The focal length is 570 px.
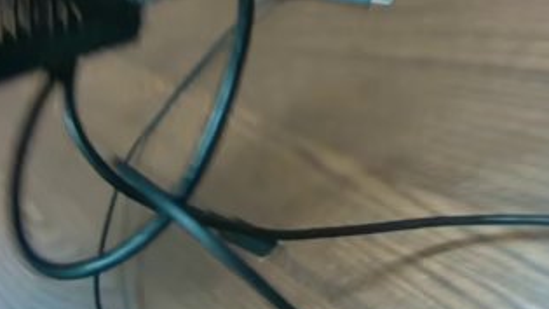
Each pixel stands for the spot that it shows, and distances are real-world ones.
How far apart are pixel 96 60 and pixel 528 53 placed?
1.403ft

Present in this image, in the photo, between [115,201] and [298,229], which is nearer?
[298,229]

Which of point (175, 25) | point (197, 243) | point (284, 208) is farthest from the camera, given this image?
point (175, 25)

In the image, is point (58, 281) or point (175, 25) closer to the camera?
point (58, 281)

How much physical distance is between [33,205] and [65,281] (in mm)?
109

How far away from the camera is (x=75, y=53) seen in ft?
0.666

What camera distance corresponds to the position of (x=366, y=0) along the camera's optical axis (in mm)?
411

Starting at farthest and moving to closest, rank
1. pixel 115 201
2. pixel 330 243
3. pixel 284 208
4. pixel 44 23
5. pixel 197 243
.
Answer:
pixel 115 201
pixel 197 243
pixel 284 208
pixel 330 243
pixel 44 23

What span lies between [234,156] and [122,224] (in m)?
0.117

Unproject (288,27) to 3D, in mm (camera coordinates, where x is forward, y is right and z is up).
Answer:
(448, 12, 98)

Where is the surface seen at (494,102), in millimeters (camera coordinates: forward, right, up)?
(321, 127, 30)

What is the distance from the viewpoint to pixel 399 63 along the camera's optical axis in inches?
14.64

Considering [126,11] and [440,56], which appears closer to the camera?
[126,11]

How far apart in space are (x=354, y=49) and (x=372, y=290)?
171mm

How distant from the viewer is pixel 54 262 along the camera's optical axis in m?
0.496

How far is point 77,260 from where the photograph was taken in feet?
1.560

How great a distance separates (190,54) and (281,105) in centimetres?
12.8

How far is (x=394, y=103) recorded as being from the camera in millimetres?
360

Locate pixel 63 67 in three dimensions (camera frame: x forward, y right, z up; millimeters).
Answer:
(206, -74, 30)

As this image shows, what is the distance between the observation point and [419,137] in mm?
340

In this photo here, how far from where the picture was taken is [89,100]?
0.571 metres

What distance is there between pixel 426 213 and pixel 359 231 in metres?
0.042

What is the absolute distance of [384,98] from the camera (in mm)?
367
